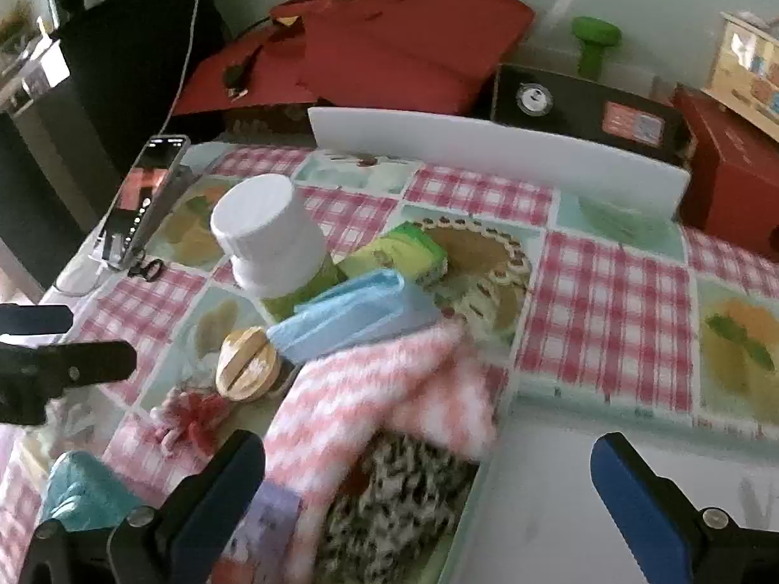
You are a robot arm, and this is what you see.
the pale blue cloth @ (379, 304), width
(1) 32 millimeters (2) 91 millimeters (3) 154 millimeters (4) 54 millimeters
(1)
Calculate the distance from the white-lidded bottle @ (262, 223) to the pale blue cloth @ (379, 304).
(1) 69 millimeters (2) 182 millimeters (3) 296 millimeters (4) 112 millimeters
(1)
